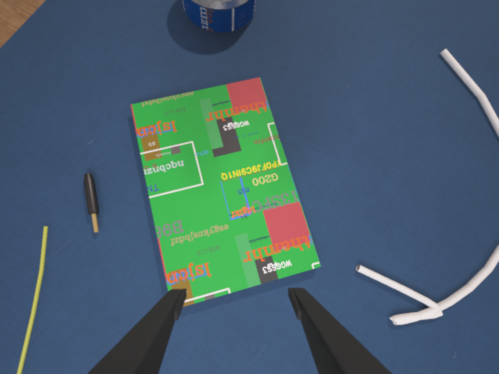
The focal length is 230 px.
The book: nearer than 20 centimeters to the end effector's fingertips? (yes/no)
Yes

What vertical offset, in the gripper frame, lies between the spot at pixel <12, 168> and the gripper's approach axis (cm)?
6.1 up

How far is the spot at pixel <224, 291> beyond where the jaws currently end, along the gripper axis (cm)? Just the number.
7.2

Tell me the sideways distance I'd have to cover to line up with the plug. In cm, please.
13.4 to the left

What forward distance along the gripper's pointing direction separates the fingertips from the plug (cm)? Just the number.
9.6

